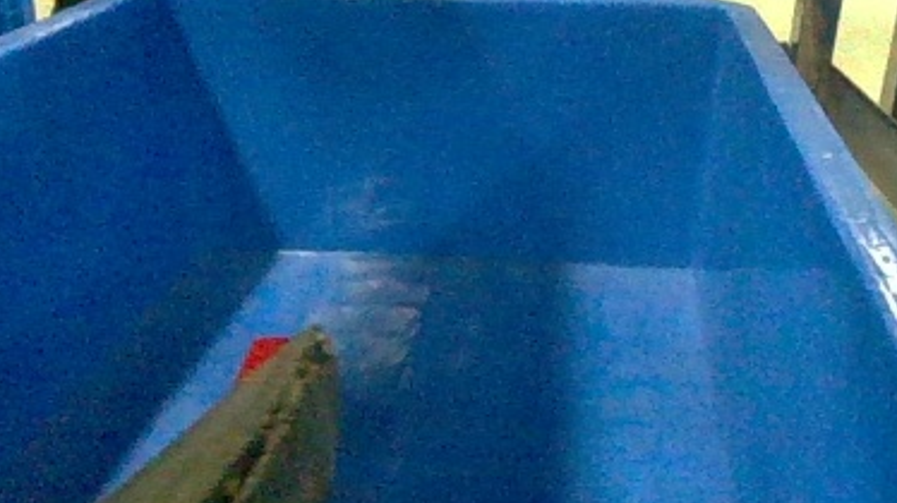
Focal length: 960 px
Q1. How far above or below the gripper's pointing line does the large deep blue tub located at [670, 449] sit in the in-hand camera? [millimeters] Answer in JSON. Positive means down.
A1. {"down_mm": 268}

Q2. How far ahead of your fingertips is the large deep blue tub located at [670, 449], counting only the way the gripper faces? [millimeters] Answer in JSON.
A2. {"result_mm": 233}

